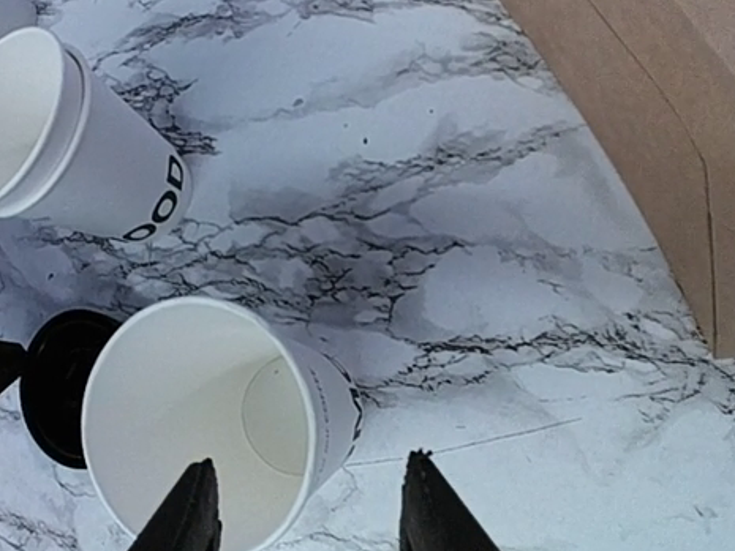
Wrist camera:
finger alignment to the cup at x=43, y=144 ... Left 102 mm / up 25 mm.
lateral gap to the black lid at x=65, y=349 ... Left 139 mm.
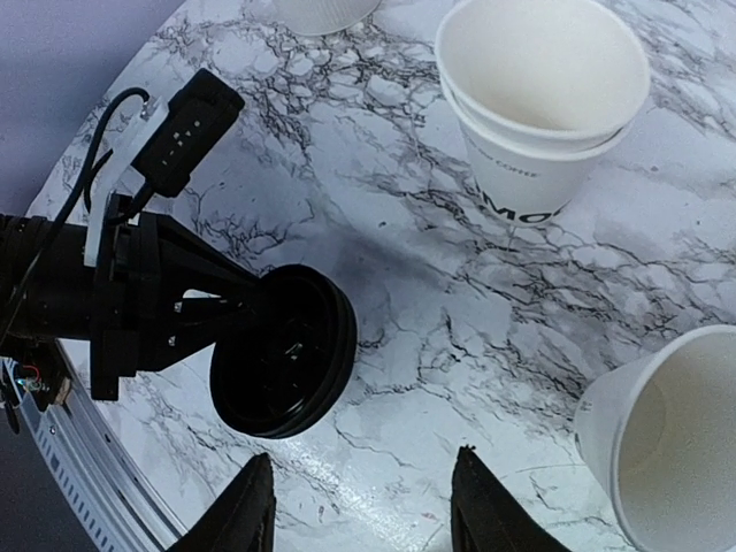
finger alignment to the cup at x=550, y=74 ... Right 91 mm / up 104 mm.
